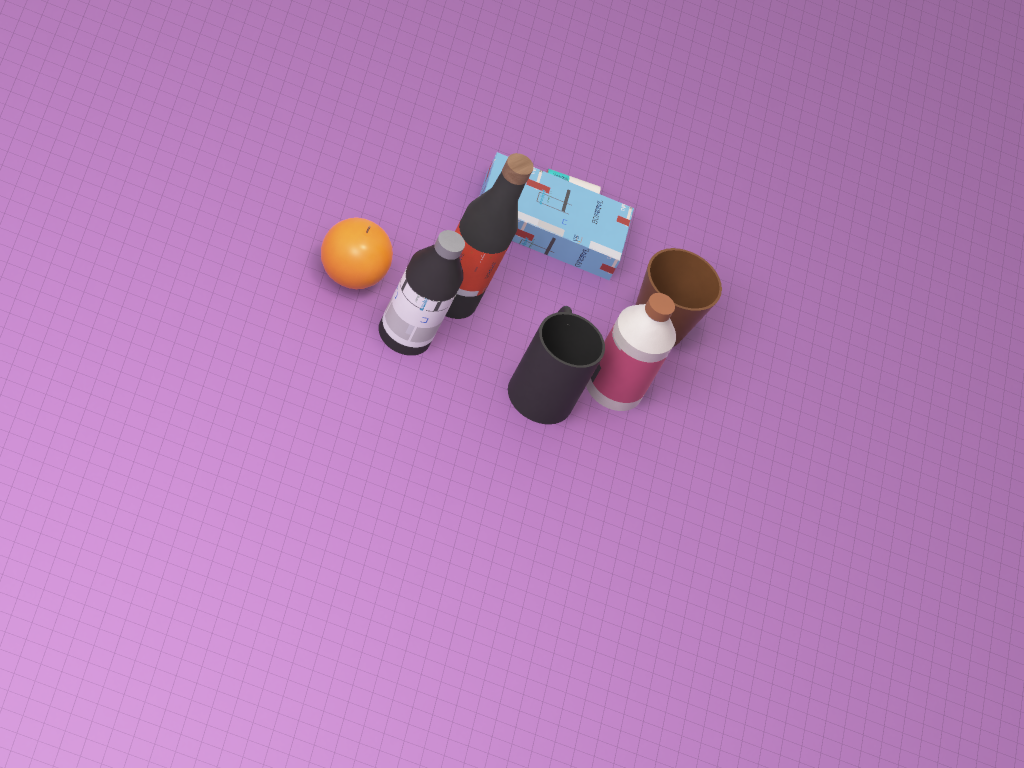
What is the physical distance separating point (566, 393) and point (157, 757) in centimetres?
66.9

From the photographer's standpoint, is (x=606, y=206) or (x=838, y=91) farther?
(x=838, y=91)

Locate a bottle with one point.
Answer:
(634, 353)

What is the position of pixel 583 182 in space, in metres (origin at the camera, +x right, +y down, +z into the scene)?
(0.083, -0.233, 4.243)

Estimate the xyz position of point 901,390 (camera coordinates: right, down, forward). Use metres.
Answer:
(0.450, 0.007, 4.236)

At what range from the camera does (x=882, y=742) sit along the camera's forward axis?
153.62 inches

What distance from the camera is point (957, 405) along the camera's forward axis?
4252 mm

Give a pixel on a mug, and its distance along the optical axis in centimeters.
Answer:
(556, 367), 394.7 centimeters

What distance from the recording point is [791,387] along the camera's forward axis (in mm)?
4179

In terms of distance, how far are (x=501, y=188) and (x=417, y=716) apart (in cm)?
59.3

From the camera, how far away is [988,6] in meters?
4.717

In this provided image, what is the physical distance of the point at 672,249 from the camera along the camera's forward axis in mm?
4125

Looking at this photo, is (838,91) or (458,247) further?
(838,91)

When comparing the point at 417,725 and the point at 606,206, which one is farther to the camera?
the point at 606,206

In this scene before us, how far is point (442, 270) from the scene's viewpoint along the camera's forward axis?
3.920m

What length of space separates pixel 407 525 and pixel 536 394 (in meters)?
0.228

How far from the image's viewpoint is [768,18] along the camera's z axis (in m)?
4.557

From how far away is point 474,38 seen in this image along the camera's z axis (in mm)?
4356

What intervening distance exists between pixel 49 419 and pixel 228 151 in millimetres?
464
